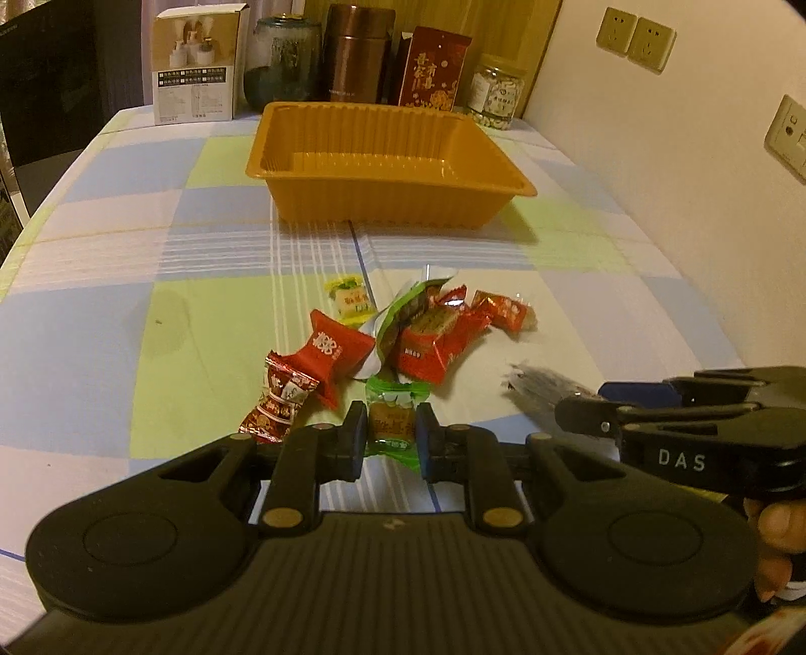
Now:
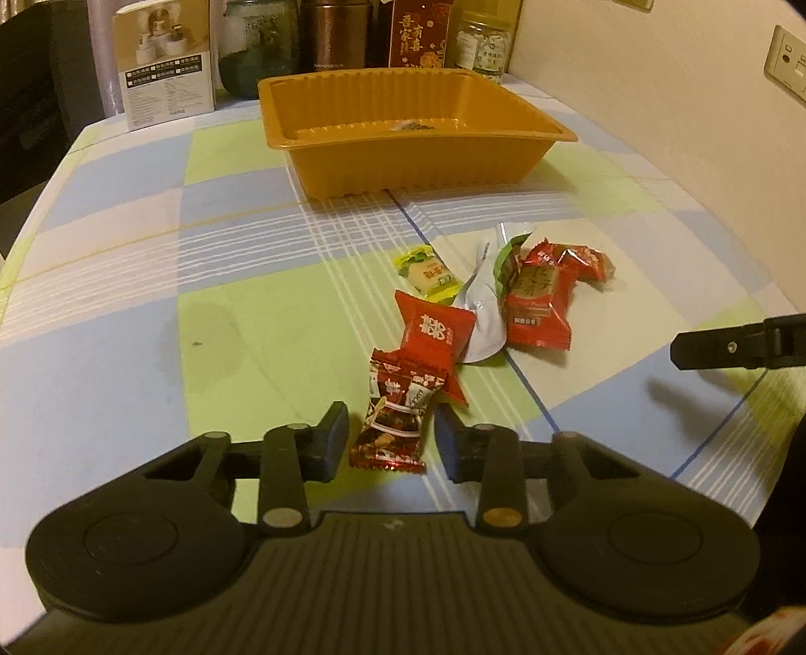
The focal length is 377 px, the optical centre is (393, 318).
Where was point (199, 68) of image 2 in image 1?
[223, 80]
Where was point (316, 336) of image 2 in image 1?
[245, 334]
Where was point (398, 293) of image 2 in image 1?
[315, 312]
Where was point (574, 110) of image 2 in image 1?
[575, 164]
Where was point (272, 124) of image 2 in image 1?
[257, 152]
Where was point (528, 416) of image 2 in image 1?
hidden
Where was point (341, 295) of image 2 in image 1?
[275, 305]
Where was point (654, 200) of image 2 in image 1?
[623, 262]
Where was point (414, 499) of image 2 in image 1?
hidden
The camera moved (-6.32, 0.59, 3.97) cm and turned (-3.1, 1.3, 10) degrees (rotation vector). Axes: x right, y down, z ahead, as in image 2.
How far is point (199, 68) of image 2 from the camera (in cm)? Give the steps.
Same point in image 1: (223, 80)
Lens distortion: too large to triangulate
Depth by eye ≈ 36.7 cm
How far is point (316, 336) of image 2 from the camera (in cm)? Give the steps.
Same point in image 1: (245, 334)
Lens distortion: too large to triangulate
Depth by eye ≈ 20.6 cm
